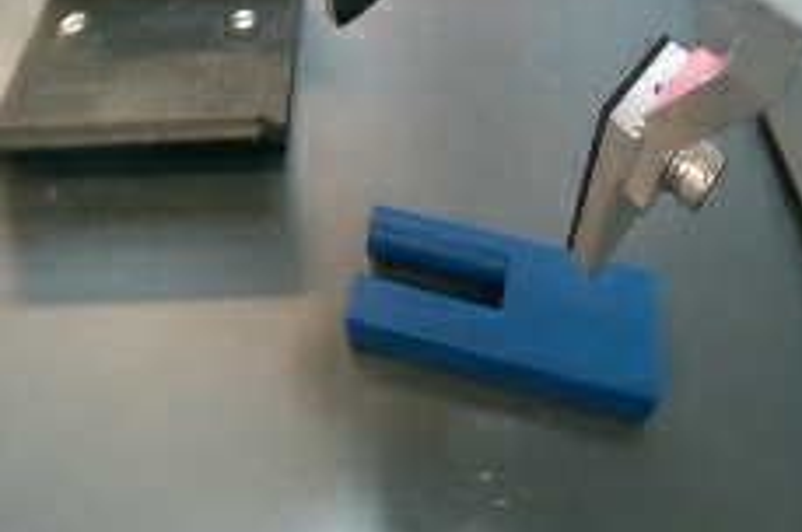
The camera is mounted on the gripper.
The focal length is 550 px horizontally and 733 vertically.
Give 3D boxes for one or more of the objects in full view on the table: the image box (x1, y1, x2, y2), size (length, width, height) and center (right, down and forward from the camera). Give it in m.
- blue plastic block: [347, 206, 662, 420], [0.099, 0.037, 0.015], [0.035, 0.007, 0.186] m

